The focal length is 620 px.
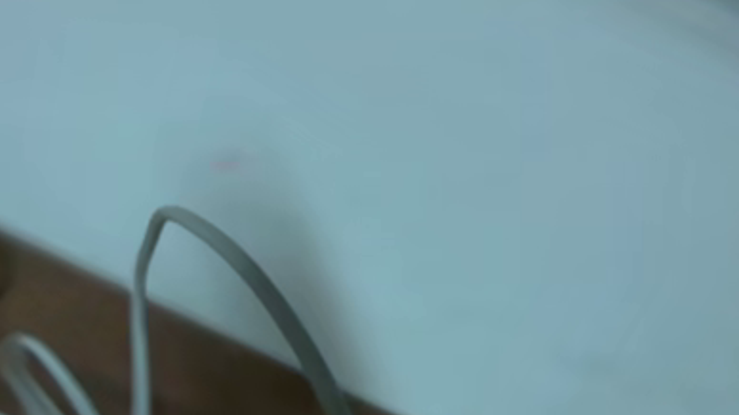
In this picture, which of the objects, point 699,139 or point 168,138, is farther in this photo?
point 168,138

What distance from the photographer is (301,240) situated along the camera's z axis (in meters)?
0.423

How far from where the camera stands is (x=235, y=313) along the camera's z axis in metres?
0.486

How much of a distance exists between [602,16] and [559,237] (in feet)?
0.416

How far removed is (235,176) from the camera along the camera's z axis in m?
0.409

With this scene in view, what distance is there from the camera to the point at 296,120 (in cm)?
37.3

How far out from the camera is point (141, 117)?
40.3 centimetres

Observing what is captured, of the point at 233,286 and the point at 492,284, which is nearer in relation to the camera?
the point at 492,284

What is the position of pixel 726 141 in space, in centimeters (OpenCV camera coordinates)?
(17.8, -3.2, 31.1)

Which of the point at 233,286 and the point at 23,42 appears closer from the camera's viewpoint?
the point at 23,42

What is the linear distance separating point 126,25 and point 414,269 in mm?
229

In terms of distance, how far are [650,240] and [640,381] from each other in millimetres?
118

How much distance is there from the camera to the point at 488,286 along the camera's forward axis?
0.401 metres

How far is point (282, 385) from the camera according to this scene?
488 millimetres

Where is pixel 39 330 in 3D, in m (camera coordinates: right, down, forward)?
(-0.247, 0.092, 0.452)

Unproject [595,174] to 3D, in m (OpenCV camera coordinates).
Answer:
(0.122, -0.018, 0.339)

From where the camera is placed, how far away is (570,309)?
0.392m

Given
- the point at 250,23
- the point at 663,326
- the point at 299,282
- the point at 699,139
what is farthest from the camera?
the point at 299,282

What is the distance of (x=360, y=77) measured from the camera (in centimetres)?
34.6

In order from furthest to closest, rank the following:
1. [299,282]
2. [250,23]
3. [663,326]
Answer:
1. [299,282]
2. [663,326]
3. [250,23]

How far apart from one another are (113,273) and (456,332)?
28.1 centimetres

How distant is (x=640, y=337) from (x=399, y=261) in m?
0.162

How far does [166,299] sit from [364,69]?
0.895 ft
